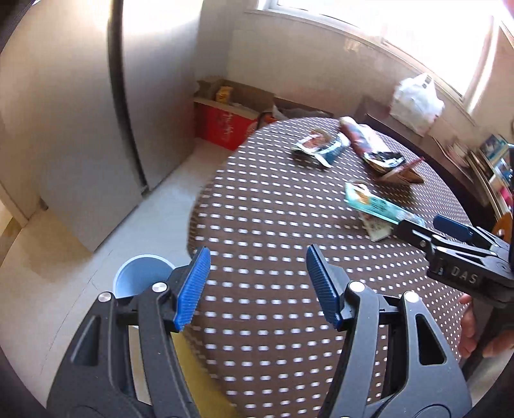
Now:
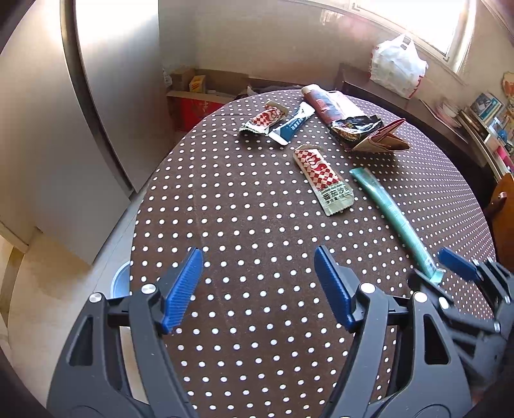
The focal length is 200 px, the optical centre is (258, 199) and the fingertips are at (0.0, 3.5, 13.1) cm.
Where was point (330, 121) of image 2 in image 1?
[362, 152]
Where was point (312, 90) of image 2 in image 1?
[348, 122]
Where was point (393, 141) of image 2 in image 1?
[413, 176]
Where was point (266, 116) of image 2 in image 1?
[314, 140]
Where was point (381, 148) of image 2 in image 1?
[402, 181]
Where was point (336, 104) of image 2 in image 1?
[368, 138]
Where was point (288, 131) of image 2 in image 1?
[330, 157]
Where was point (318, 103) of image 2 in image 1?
[353, 135]
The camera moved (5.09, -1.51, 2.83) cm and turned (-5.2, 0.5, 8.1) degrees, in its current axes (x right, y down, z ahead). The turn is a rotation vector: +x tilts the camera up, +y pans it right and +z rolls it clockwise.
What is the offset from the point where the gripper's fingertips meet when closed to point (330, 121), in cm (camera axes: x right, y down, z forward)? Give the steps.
Same point in image 1: (362, 152)
Lens distortion: too large to triangulate
Estimated depth ≈ 24.3 cm
Right of the camera ≈ 9.7 cm
Down from the camera ≈ -10.6 cm
Offset = (right, down, depth) - fingertips = (9.7, -10.6, 24.3) - (0.0, 3.5, 13.1) = (9.7, -14.1, 11.2) cm
Between the fingers? no
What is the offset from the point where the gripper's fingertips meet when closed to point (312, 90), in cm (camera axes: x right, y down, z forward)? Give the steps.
Same point in image 1: (348, 122)
Lens distortion: too large to triangulate
Estimated depth ≈ 27.3 cm
Right of the camera ≈ 8.6 cm
Down from the camera ≈ -17.3 cm
Offset = (right, down, depth) - fingertips = (8.6, -17.3, 27.3) - (0.0, 3.5, 13.1) = (8.6, -20.8, 14.2) cm
Between the fingers? no
